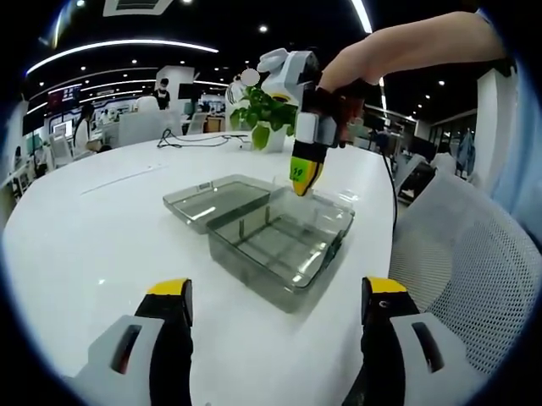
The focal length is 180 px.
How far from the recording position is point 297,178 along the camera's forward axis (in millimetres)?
204

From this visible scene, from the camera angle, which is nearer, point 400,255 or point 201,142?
point 400,255

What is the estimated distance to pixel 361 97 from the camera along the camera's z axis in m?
0.173

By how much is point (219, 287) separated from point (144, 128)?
113.0cm

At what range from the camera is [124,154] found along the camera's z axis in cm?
54.9

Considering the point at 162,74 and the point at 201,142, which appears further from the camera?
the point at 162,74

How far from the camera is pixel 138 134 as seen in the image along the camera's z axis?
78.3cm

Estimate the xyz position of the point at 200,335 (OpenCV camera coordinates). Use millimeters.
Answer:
(-61, 108, 105)

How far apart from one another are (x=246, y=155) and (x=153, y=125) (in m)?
0.768

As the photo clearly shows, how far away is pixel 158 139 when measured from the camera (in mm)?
845

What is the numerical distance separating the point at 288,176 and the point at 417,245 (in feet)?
1.154

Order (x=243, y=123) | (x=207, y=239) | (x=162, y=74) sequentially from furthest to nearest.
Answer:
(x=162, y=74)
(x=243, y=123)
(x=207, y=239)

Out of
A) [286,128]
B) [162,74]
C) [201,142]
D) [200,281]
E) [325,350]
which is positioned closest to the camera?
[325,350]

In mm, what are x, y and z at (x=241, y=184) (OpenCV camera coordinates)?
(-62, -31, 323)

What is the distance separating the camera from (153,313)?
6.0 centimetres

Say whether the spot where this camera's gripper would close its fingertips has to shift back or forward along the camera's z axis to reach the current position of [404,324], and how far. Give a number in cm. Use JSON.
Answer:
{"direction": "back", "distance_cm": 6.6}

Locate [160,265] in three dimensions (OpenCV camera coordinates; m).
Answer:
(-0.128, 0.070, 0.160)

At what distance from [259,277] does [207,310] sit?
0.058 meters

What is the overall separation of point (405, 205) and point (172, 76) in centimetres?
630.2

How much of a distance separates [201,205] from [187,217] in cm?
4.7

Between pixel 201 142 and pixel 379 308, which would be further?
pixel 201 142

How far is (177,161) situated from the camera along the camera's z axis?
49.1cm

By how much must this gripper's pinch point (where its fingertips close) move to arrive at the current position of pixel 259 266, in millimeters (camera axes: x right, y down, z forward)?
(-16, -9, 16)

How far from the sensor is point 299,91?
18.1 centimetres

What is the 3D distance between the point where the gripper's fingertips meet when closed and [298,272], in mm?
75

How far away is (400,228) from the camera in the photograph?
0.290 meters

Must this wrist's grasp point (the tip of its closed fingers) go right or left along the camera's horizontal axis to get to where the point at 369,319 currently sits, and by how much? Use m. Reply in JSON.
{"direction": "right", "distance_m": 0.045}
